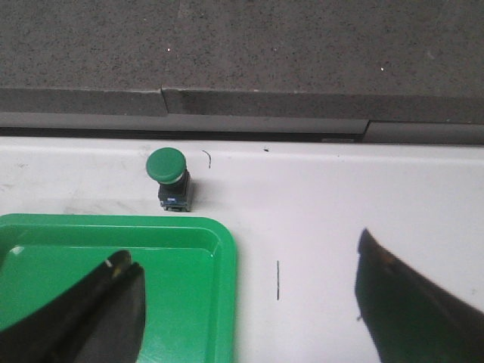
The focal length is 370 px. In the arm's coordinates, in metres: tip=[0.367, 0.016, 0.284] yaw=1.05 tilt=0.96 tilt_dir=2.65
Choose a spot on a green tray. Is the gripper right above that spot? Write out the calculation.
Green tray: at (185, 253)
Where the gripper would land: below the image
Gap right in the image: about -0.074 m
Gap up in the image: about 0.110 m
Image right, in the arm's axes = (cos(yaw), sin(yaw)) = (cos(1.05), sin(1.05)) = (0.498, 0.867)
Image up, in the arm's axes = (-sin(yaw), cos(yaw)) = (-0.867, 0.498)
Move = gap right * image right + gap up * image up = -0.074 * (0.498, 0.867) + 0.110 * (-0.867, 0.498) = (-0.132, -0.009) m
New position = tip + move = (0.367, 0.016) + (-0.132, -0.009) = (0.235, 0.007) m
Length of the move = sqrt((-0.132)^2 + (-0.009)^2) = 0.132 m
Lined up (within 0.02 m)? 0.132 >= 0.02, so no
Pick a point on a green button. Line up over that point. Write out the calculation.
Green button: at (167, 162)
Where the gripper would land: below the image
Gap right in the image: about -0.082 m
Gap up in the image: about 0.169 m
Image right, in the arm's axes = (cos(yaw), sin(yaw)) = (cos(1.05), sin(1.05)) = (0.498, 0.867)
Image up, in the arm's axes = (-sin(yaw), cos(yaw)) = (-0.867, 0.498)
Move = gap right * image right + gap up * image up = -0.082 * (0.498, 0.867) + 0.169 * (-0.867, 0.498) = (-0.187, 0.013) m
New position = tip + move = (0.367, 0.016) + (-0.187, 0.013) = (0.180, 0.029) m
Length of the move = sqrt((-0.187)^2 + 0.013^2) = 0.187 m
Already lined up (within 0.02 m)? 0.187 >= 0.02, so no
